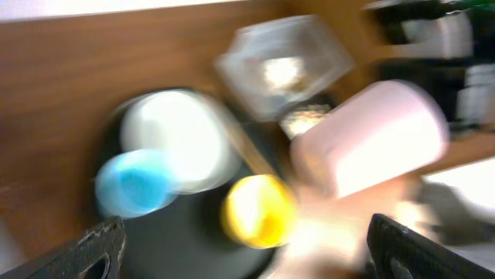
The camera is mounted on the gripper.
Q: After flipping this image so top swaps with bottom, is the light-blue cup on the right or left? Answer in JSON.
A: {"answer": "left"}
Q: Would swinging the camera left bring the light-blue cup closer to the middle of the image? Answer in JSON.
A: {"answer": "yes"}
